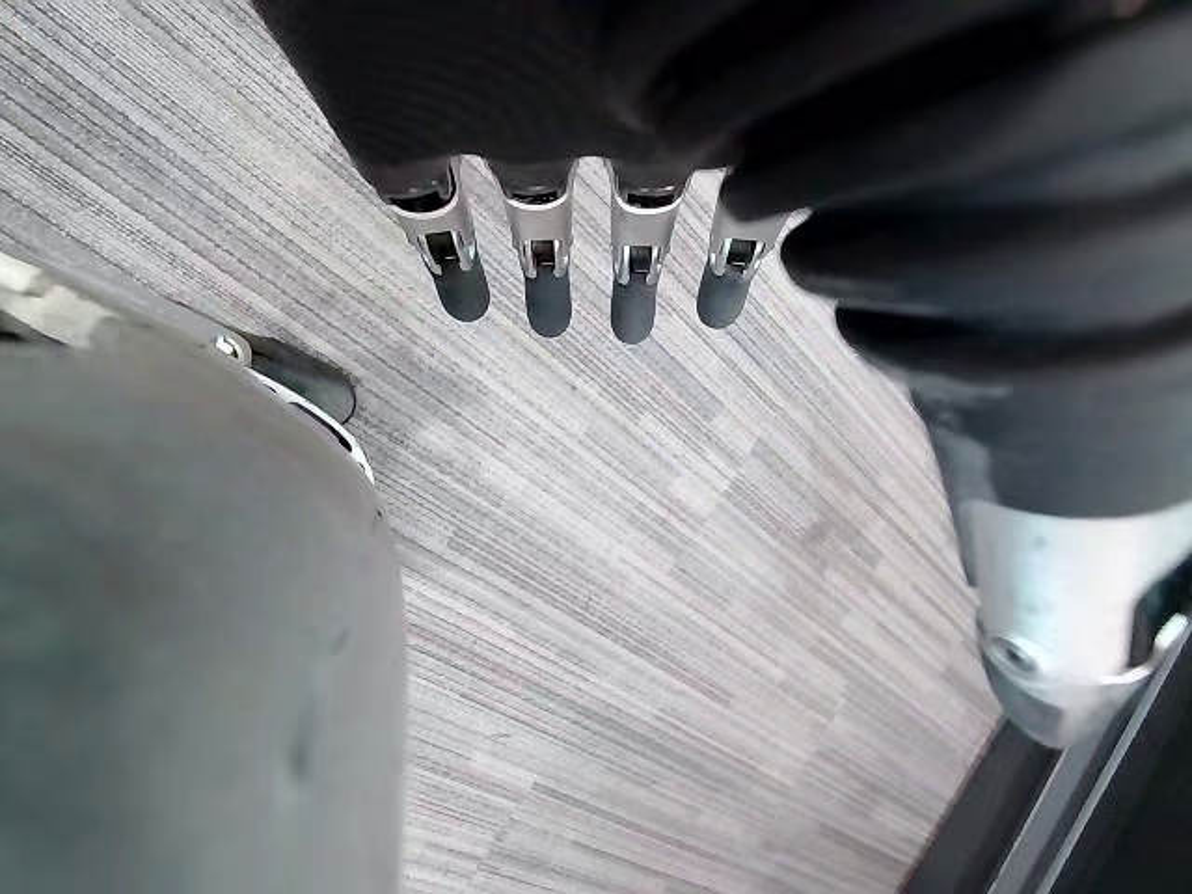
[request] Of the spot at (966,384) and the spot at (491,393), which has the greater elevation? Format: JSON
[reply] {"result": "spot at (966,384)"}
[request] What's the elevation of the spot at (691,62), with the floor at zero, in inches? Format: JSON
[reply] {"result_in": 21.5}
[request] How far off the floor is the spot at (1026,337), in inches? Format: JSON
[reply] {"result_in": 22.3}
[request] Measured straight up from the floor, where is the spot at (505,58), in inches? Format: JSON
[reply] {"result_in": 21.0}
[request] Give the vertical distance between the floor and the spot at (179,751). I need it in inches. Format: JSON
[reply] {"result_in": 19.5}
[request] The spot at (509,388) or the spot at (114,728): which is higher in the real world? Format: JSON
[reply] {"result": "spot at (114,728)"}
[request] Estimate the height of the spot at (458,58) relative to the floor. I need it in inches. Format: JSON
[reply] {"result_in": 20.9}
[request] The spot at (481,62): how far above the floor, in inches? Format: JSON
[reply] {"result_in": 20.9}
